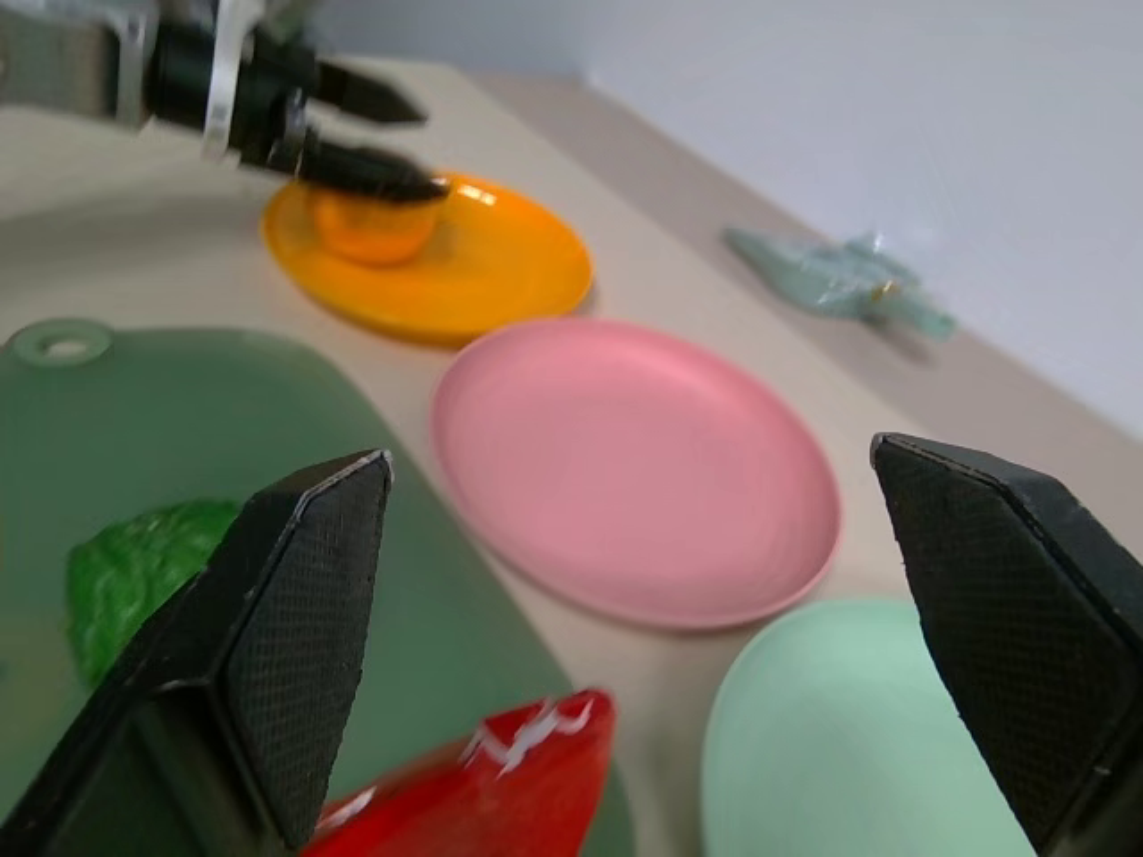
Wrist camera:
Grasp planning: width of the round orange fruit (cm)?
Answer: 3.7
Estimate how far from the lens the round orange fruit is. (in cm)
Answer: 39.5
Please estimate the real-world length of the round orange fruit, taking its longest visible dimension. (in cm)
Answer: 6.9
